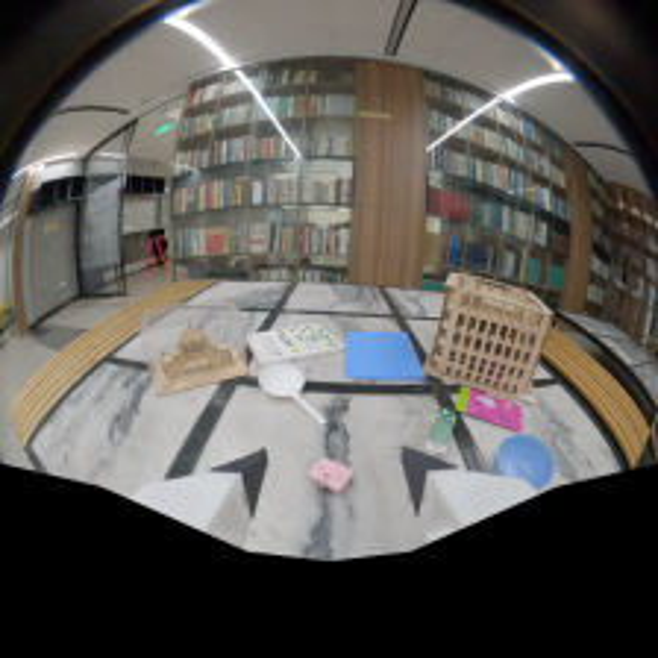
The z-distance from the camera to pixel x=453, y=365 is 693 millimetres.
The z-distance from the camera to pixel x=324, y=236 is 2304 millimetres.
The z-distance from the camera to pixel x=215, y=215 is 2307 millimetres.
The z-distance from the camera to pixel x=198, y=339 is 634 millimetres.
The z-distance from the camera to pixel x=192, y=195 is 2174 millimetres.
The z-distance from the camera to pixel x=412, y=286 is 2372 millimetres.
